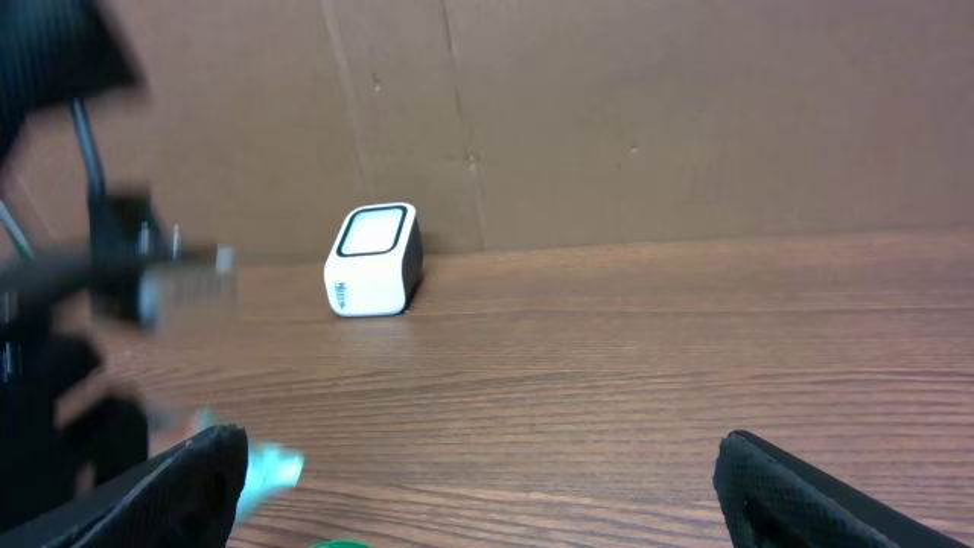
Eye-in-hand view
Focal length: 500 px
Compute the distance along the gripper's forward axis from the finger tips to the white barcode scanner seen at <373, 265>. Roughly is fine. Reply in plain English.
Estimated 399 mm.
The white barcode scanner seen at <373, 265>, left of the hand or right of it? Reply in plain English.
That's left.
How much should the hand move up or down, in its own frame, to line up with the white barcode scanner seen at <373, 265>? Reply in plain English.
It's 137 mm down in the gripper's frame.
